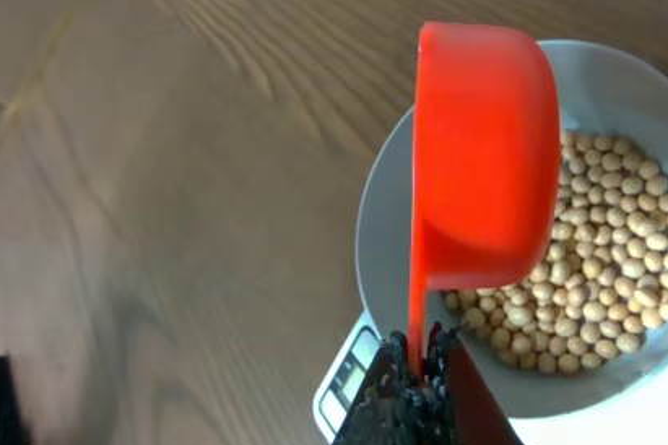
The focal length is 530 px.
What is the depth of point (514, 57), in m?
0.101
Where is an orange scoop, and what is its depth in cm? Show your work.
Pixel: (485, 151)
Edge pixels: (413, 196), (554, 200)
Size in the image = √((554 - 413)² + (200 - 196)²) = 141 px
Actual size ≈ 2.7 cm
Distance = focal length · actual size / size in the image = 530 · 2.7 / 141 = 10.1 cm
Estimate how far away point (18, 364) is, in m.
0.510
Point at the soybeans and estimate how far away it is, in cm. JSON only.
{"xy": [607, 265], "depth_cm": 17.4}
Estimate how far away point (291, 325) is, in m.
0.316
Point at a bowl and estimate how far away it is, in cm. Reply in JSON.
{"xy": [655, 77], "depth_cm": 14.4}
